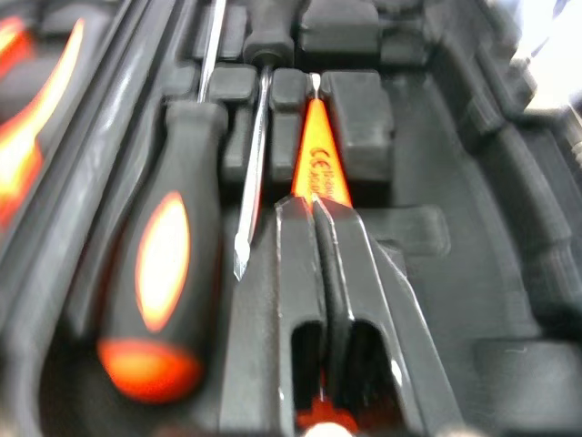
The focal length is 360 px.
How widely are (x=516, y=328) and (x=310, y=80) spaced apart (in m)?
0.110

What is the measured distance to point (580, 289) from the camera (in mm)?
89

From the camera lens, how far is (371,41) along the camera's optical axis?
15.8cm

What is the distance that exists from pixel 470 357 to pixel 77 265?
0.110 m

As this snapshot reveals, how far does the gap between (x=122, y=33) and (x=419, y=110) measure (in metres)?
0.128

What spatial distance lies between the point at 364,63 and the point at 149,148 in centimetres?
10.3

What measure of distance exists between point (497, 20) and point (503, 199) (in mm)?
81

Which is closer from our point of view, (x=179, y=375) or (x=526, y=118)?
(x=179, y=375)

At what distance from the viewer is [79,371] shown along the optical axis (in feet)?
0.278

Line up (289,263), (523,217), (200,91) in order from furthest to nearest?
(200,91), (523,217), (289,263)

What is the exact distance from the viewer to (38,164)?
109 mm

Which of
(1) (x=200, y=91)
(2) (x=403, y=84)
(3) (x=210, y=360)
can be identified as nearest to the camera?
(3) (x=210, y=360)

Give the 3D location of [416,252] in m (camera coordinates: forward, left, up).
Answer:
(0.117, -0.041, -0.012)

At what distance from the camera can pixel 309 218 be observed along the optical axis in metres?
0.076

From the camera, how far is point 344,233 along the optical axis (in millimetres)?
69

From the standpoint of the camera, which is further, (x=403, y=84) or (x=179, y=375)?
(x=403, y=84)

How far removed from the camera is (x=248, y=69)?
0.139m

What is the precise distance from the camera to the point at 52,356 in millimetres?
79

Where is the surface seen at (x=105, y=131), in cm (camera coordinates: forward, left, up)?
(11.3, 5.9, 2.7)

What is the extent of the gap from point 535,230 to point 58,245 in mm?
135

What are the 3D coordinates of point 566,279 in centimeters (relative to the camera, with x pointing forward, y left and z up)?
(9.2, -7.2, -1.7)

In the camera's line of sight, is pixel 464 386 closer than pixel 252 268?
No

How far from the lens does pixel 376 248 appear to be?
2.68 inches
